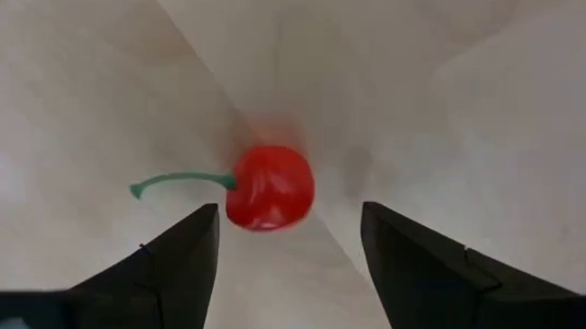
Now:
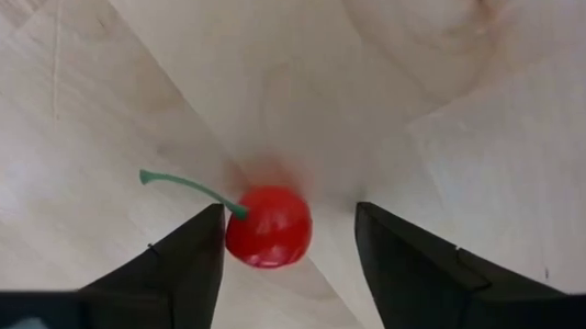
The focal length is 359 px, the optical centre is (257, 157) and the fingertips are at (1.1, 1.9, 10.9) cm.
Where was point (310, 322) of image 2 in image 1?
[314, 285]
